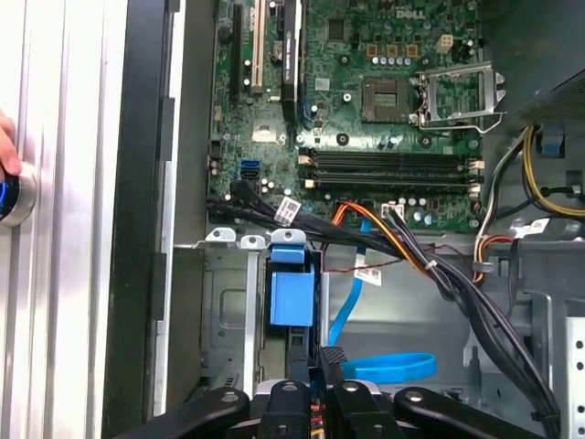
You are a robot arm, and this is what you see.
- 3D dist the spot at pixel (524, 131) to the spot at pixel (354, 198): 6.4 inches
- the spot at pixel (102, 30) camera range: 14.2 inches
- estimated depth of the spot at pixel (563, 402): 6.9 inches
- the spot at pixel (354, 198) z distance from camera: 12.5 inches
- the spot at pixel (467, 82) depth from viewpoint: 13.0 inches
- 3D distance between the spot at pixel (233, 50) and the spot at pixel (563, 402): 13.6 inches
- distance from the spot at pixel (467, 82) to the spot at pixel (102, 30): 14.1 inches
